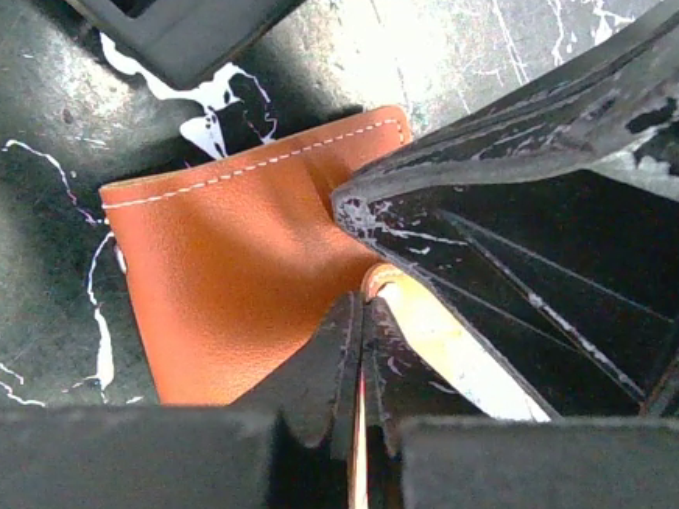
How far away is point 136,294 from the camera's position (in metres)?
0.137

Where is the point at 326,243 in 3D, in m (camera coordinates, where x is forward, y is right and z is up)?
(0.151, -0.003, 0.003)

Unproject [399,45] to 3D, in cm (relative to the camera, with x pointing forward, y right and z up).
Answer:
(15.9, 1.6, 5.6)

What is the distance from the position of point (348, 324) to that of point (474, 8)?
0.101m

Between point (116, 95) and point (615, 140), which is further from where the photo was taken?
point (116, 95)

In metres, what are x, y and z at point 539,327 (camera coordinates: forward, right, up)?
(0.116, 0.039, -0.014)

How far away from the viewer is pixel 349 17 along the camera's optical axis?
15.0cm

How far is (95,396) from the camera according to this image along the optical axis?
146 millimetres

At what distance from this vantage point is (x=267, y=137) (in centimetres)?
14.9

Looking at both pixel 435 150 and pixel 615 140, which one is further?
pixel 435 150

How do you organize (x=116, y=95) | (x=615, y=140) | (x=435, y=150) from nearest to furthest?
(x=615, y=140) → (x=435, y=150) → (x=116, y=95)

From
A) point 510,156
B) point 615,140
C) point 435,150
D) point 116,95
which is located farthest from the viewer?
point 116,95

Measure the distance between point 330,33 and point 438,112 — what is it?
3.9 cm

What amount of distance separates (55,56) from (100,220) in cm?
3.5

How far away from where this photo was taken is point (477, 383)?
203 mm

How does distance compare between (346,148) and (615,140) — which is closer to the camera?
(615,140)

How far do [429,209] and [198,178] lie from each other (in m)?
0.052

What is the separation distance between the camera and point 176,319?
0.140 meters

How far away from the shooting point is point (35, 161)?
0.127 metres

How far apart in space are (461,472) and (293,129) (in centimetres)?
12.7

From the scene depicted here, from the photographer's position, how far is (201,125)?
0.462 ft

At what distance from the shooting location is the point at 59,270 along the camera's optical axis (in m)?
0.135

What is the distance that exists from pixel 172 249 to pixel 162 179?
1.6 centimetres
